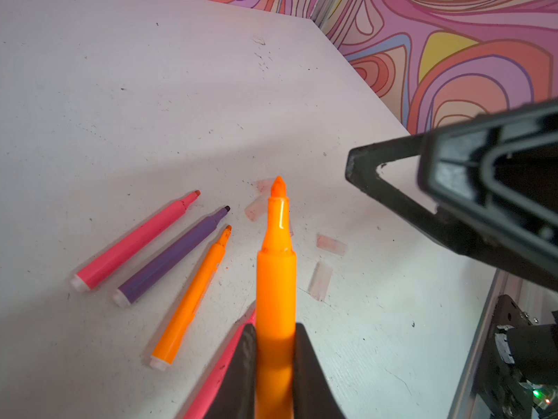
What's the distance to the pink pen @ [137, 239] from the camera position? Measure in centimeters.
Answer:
19.3
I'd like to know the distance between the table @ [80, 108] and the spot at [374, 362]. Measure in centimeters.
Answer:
39.4
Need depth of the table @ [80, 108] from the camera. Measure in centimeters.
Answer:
23.5
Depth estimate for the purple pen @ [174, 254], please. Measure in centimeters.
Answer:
20.1
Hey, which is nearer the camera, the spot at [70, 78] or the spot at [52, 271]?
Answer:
spot at [52, 271]
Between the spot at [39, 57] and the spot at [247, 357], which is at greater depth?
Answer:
spot at [39, 57]
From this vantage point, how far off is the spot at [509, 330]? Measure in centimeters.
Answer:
33.2
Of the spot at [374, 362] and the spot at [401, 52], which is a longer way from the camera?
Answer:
spot at [401, 52]
